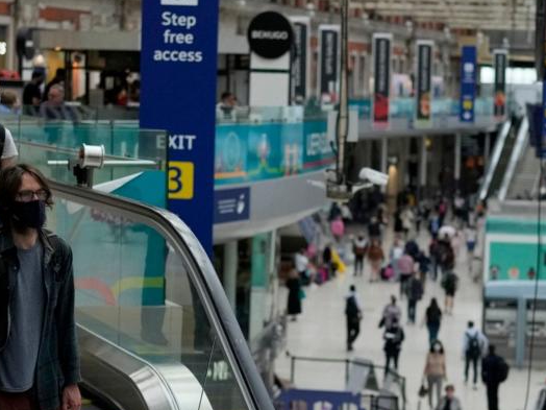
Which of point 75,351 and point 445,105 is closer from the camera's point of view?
point 75,351

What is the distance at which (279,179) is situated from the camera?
24656mm

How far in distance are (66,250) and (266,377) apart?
59.3ft

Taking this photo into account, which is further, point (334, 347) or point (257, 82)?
point (334, 347)

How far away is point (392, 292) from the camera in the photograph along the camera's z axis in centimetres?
4351

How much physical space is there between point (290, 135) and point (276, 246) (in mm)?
12174

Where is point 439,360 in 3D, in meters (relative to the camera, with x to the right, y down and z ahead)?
(2.70, 2.52, 27.43)

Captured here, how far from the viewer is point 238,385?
628 cm

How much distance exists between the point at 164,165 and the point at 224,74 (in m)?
18.2

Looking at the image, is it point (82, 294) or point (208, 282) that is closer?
point (208, 282)

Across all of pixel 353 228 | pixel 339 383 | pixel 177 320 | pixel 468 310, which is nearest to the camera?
pixel 177 320

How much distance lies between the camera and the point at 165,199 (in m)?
12.2

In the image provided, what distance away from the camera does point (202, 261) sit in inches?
257

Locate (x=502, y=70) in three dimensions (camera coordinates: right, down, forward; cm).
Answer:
(980, -573, 7223)

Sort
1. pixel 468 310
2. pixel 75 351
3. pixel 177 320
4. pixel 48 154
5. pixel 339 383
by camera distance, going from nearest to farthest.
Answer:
pixel 75 351 → pixel 177 320 → pixel 48 154 → pixel 339 383 → pixel 468 310

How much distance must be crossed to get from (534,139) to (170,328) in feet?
149

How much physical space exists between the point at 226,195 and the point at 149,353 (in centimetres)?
1486

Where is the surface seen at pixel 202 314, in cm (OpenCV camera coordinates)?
(-28, 43, 664)

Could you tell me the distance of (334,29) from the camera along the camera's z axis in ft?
135

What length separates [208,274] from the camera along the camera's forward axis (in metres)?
6.47

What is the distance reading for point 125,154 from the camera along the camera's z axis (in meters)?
12.0

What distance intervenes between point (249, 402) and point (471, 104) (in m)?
61.8

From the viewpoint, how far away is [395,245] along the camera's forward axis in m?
49.0
